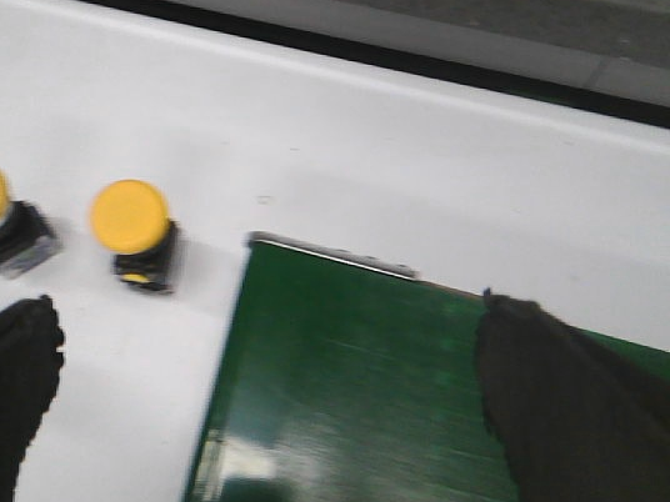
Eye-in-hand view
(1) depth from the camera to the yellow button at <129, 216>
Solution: 28.6 cm
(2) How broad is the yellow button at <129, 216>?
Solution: 3.6 cm
